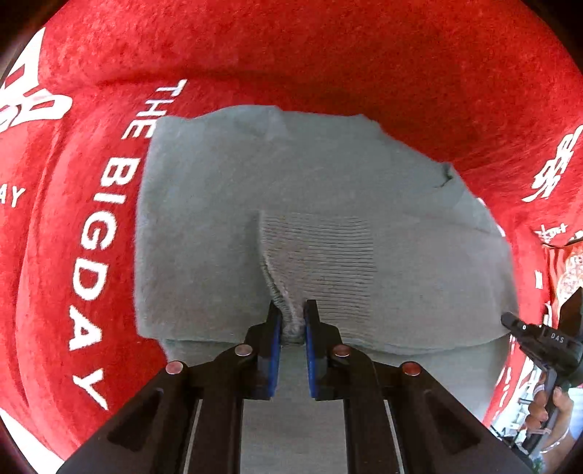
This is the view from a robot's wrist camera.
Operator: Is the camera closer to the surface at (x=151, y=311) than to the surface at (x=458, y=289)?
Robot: yes
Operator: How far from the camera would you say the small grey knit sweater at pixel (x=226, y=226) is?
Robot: I'd say 14 centimetres.
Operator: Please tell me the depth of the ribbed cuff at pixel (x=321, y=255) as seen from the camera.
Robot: Roughly 15 centimetres from the viewpoint.
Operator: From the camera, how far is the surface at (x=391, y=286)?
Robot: 15 centimetres or so.
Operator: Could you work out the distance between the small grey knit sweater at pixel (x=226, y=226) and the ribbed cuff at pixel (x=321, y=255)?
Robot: It comes to 6 centimetres.
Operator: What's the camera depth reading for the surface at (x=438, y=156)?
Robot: Approximately 24 centimetres.
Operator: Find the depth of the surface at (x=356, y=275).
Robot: That's 15 centimetres.
